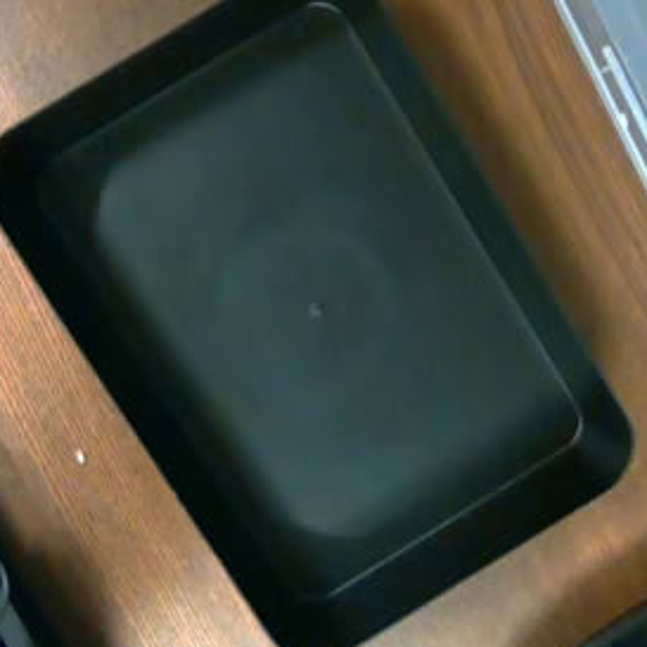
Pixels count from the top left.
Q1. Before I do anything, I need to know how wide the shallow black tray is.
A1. The real-world width of the shallow black tray is close to 0.197 meters.

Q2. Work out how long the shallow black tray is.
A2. The actual length of the shallow black tray is close to 0.284 meters.

